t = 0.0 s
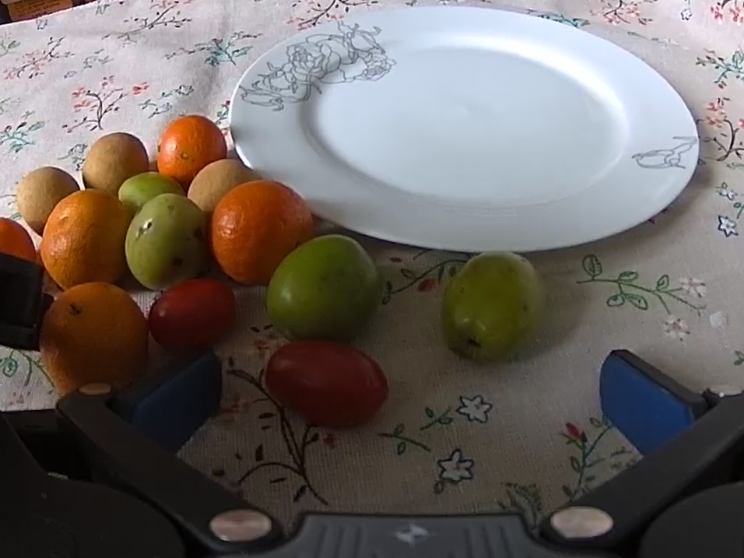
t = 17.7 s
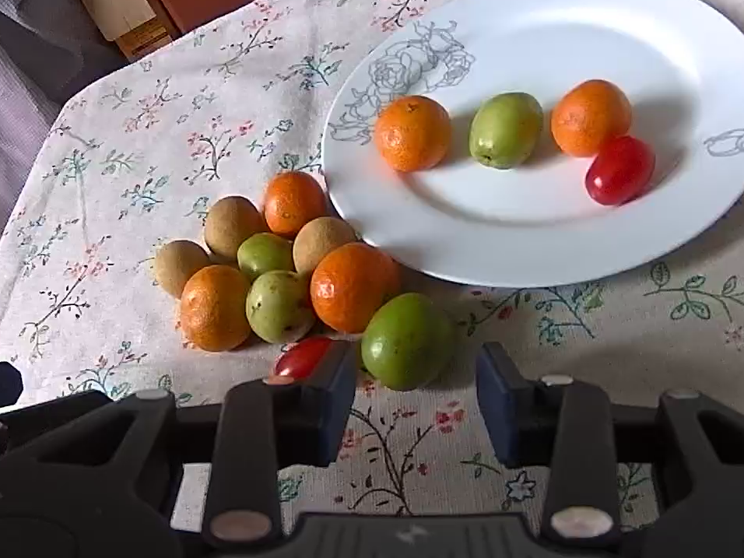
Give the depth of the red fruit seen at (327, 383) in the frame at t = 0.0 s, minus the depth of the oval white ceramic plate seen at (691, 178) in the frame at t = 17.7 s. -2.4in
